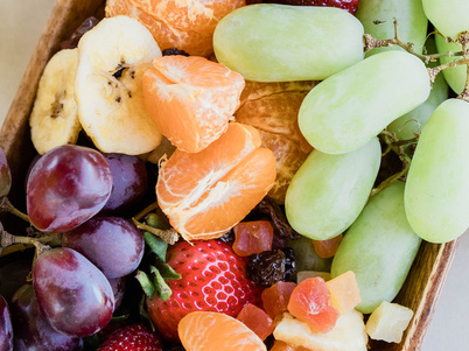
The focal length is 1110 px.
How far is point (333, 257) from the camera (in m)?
0.342
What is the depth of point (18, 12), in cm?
41.2
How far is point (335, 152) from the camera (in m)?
0.315
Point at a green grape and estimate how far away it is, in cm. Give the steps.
Pixel: (288, 42)
Edges: (212, 42), (362, 42)
Apparent size = 362 − 212 = 150 px
Actual size ≈ 4.3 cm
Depth = focal length × actual size ÷ apparent size = 1110 × 4.3 ÷ 150 = 31.8 cm
